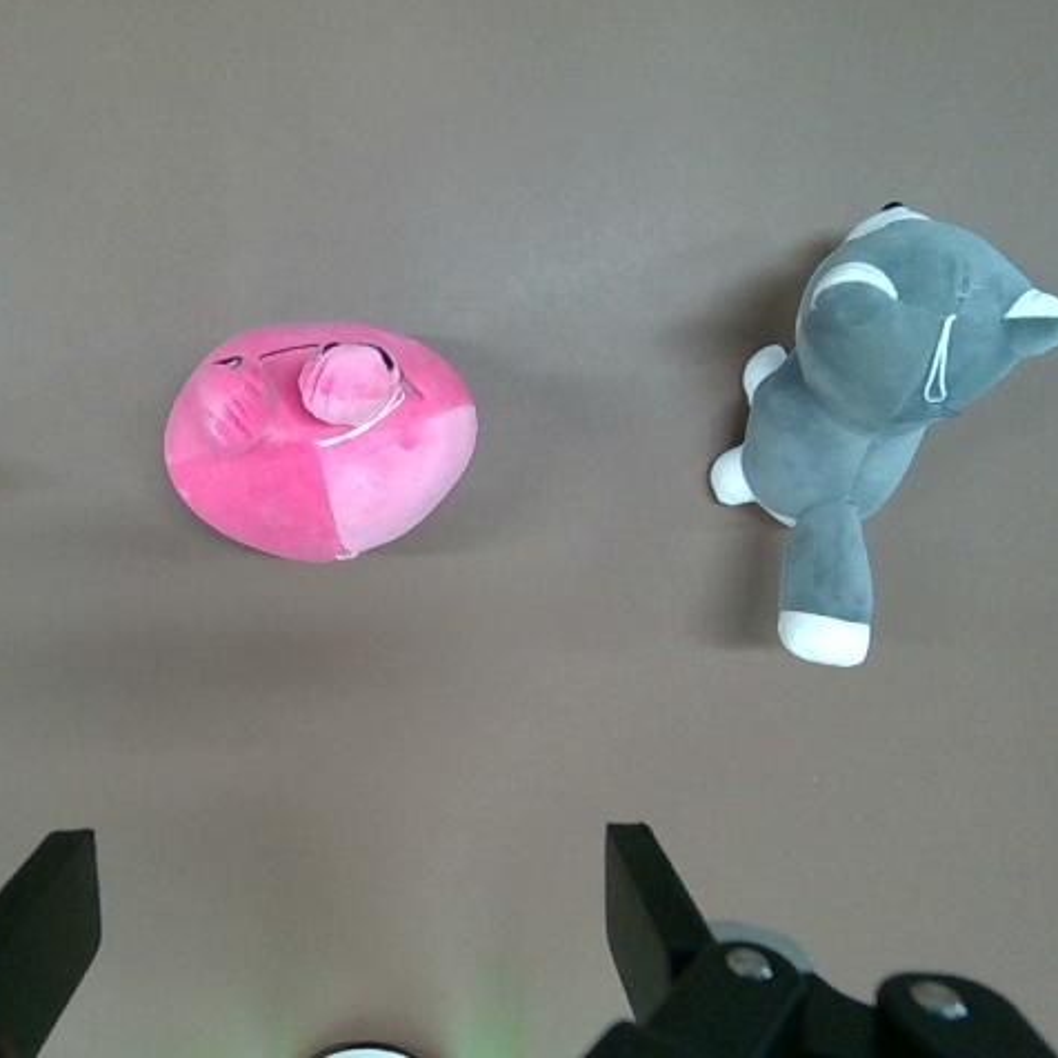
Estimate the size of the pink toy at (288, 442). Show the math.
Actual size ≈ 18.5 cm
Endpoints: (165, 442), (474, 442)
Apparent size = 474 − 165 = 309 px
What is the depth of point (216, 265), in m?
0.59
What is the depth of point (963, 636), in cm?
62.4
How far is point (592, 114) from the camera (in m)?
0.57
